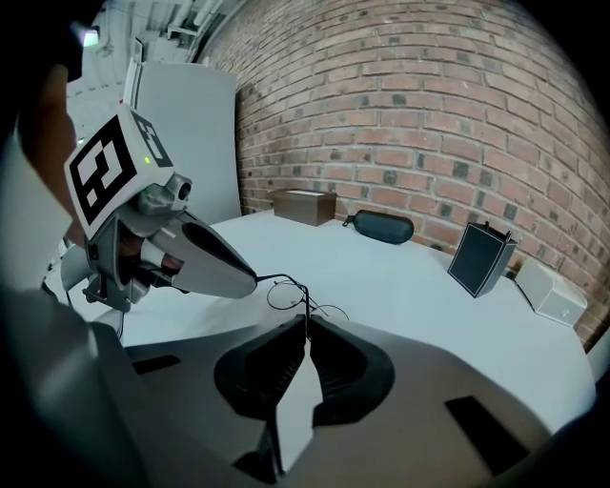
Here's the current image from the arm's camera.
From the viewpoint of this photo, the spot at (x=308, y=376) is 110 mm away.
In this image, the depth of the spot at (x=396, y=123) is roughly 294 mm.
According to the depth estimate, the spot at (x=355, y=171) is 426 mm from the camera.
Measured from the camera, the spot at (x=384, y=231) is 346 mm away.
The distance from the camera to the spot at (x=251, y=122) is 608 mm.
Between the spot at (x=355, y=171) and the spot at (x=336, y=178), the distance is 70 mm.
